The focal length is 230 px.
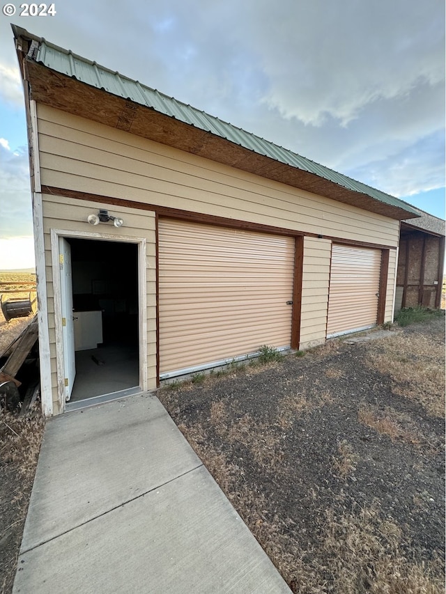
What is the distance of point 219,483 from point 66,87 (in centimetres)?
382

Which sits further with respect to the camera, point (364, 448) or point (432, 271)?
point (432, 271)

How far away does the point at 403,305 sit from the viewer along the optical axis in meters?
10.4

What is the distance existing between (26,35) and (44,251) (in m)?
1.99

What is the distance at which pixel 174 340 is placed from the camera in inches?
142

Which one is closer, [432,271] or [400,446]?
[400,446]

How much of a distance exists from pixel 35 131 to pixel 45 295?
5.67 feet

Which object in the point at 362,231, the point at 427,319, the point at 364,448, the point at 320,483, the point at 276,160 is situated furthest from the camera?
the point at 427,319

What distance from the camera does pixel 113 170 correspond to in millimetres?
2850

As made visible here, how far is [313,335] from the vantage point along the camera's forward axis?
539cm

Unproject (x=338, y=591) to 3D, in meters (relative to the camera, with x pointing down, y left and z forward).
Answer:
(1.54, -0.60, 1.20)

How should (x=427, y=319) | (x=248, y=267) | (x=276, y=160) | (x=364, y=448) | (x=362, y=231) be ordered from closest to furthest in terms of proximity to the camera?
(x=364, y=448) < (x=276, y=160) < (x=248, y=267) < (x=362, y=231) < (x=427, y=319)

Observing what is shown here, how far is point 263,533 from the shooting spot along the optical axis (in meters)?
1.48

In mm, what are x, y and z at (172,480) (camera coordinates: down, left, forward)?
(1480, 406, 1846)

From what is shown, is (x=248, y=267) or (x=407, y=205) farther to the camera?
(x=407, y=205)

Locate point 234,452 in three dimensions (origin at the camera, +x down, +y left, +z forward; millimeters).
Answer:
(1473, -109, 2176)

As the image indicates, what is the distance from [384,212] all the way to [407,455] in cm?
626

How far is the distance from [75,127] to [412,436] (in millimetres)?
5097

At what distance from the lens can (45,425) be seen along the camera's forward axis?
2.47 m

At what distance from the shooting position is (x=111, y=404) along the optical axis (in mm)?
2889

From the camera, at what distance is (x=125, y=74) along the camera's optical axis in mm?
2816

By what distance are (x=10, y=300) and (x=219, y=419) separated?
930 centimetres

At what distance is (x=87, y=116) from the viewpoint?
263 centimetres
